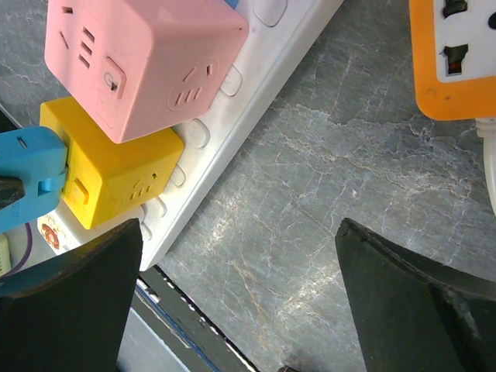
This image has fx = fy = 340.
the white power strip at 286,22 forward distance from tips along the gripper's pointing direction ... 7 cm.
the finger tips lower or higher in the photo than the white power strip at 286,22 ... Lower.
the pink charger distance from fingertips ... 8 cm.
